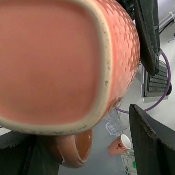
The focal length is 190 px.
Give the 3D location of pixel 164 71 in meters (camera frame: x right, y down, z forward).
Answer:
(0.375, -0.078, 0.876)

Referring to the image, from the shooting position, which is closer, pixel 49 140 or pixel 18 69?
pixel 18 69

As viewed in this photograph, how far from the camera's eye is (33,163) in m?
0.085

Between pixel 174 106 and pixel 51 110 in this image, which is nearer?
pixel 51 110

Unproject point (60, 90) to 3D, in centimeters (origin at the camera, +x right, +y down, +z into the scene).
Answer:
(-0.9, 0.1, 6.3)

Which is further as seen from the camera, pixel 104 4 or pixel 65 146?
pixel 65 146

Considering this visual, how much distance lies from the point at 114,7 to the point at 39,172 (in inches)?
3.26

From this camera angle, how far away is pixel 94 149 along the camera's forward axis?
2.491 feet

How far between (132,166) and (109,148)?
0.169 metres

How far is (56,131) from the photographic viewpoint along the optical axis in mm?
66

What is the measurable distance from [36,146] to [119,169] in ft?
2.589

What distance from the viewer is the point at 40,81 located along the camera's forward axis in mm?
63

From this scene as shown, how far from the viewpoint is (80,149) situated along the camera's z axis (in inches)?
4.92

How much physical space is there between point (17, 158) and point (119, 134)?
90.2 centimetres

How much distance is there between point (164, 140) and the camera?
73 millimetres

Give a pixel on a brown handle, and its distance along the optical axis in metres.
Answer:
(73, 147), 0.096 metres

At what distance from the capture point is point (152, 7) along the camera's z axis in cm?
12.4

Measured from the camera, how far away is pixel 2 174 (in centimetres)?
6.2
